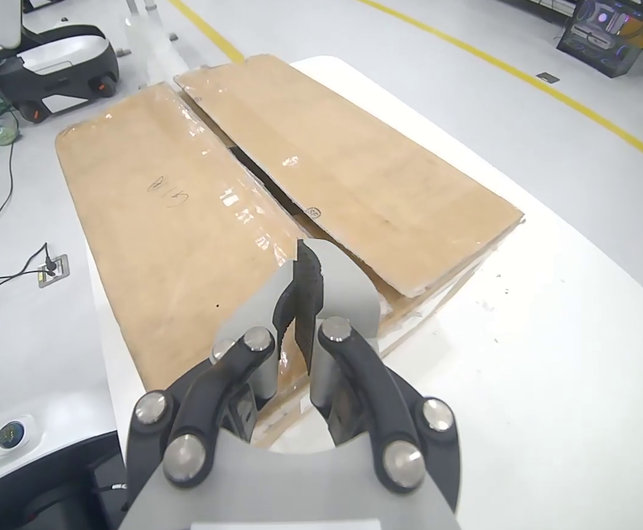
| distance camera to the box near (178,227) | 0.183 metres. |
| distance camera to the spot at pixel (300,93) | 0.267 metres. |
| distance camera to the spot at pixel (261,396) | 0.086 metres. |
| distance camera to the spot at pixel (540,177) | 1.335 metres. |
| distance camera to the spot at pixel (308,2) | 2.522 metres. |
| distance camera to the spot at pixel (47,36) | 1.424 metres. |
